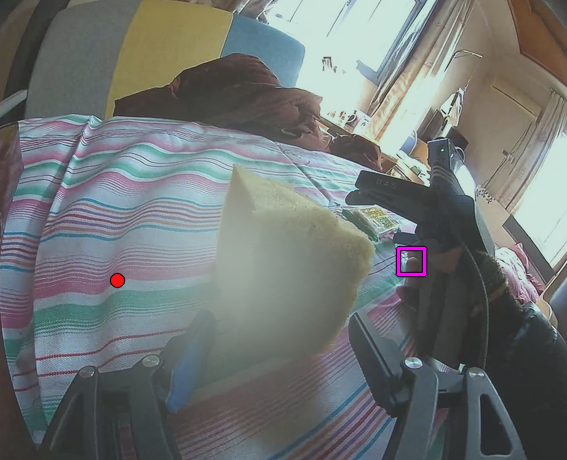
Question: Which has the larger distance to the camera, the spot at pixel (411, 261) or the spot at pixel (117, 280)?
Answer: spot at pixel (411, 261)

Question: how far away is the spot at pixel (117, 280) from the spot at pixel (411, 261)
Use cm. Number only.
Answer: 23.1

